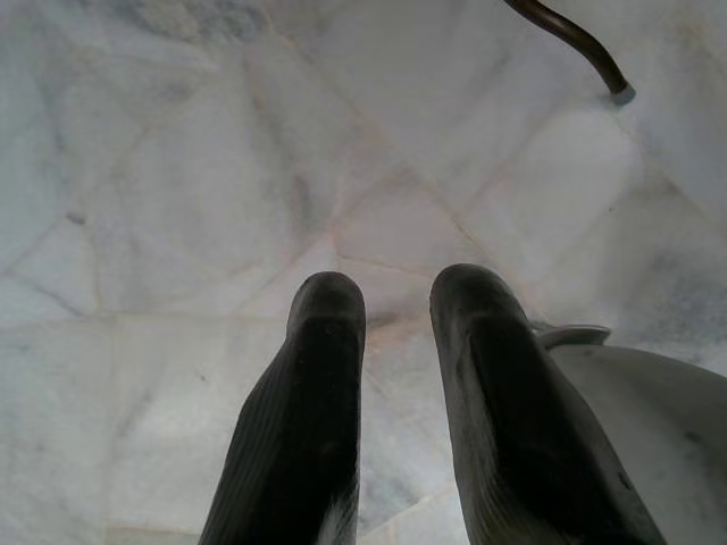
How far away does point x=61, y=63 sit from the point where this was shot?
31.0 in.
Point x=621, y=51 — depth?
25.7 in.
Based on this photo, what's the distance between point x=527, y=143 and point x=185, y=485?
28.1 in.
